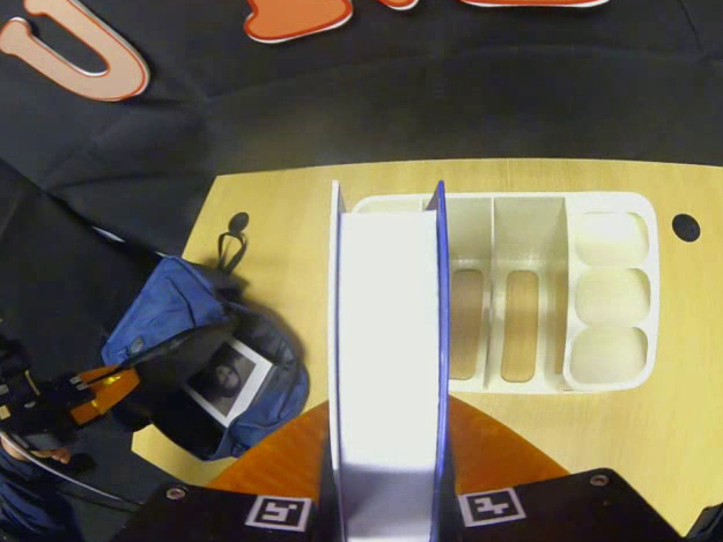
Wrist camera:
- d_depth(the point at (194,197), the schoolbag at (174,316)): 32.0 cm
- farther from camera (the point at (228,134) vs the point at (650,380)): The point at (228,134)
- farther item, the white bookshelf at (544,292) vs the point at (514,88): The white bookshelf at (544,292)
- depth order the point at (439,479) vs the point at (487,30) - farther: The point at (487,30)
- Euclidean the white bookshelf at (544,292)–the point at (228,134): 61.2 cm
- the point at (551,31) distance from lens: 25.9 cm
